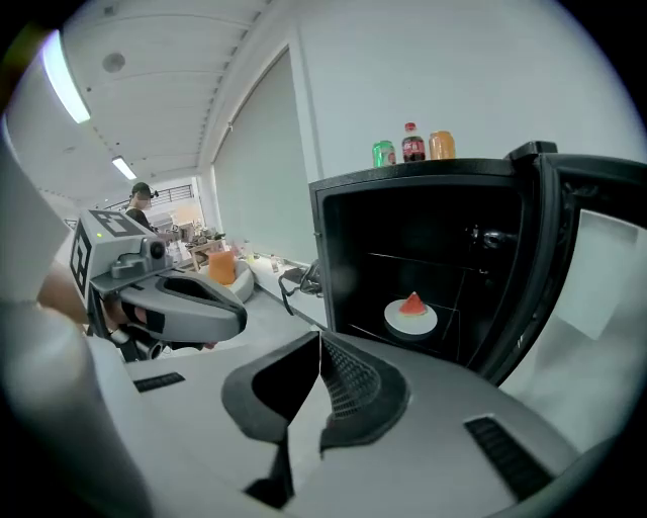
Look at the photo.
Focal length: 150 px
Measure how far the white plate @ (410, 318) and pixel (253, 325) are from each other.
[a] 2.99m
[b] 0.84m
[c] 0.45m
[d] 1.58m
[d] 1.58m
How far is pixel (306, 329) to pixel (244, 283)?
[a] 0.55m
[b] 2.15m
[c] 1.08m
[c] 1.08m
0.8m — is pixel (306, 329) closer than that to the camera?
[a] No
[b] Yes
[a] No
